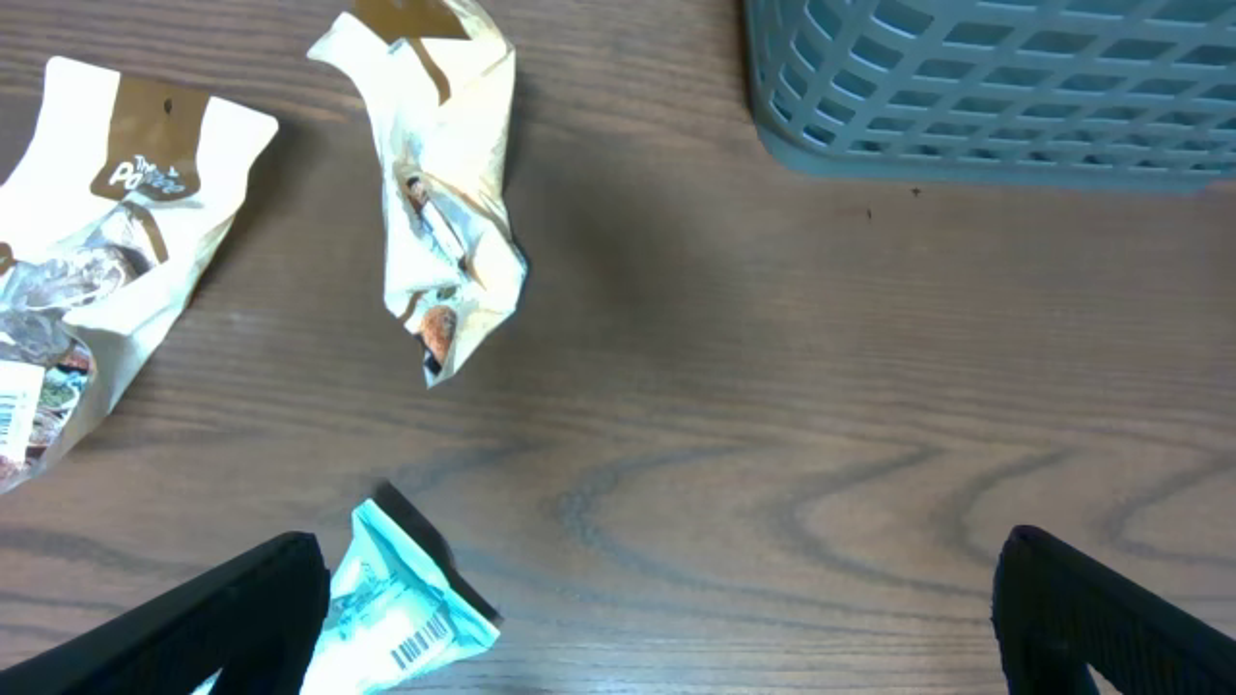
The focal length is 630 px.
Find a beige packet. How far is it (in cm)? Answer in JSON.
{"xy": [122, 192], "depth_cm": 32.1}
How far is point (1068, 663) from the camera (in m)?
0.08
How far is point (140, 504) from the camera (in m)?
0.29
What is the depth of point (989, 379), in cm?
36.3
